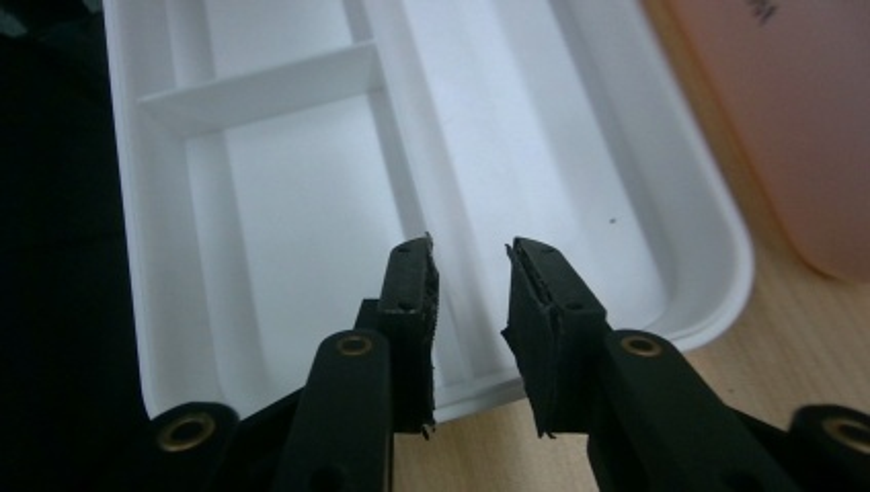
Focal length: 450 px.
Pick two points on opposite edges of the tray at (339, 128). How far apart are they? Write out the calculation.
Real size ≈ 17.4 cm
Opposite edges: (126, 210), (733, 210)
Apparent size = 733 - 126 = 607 px
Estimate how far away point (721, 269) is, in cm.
11.9
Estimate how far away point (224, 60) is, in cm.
16.8
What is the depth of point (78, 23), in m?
0.173
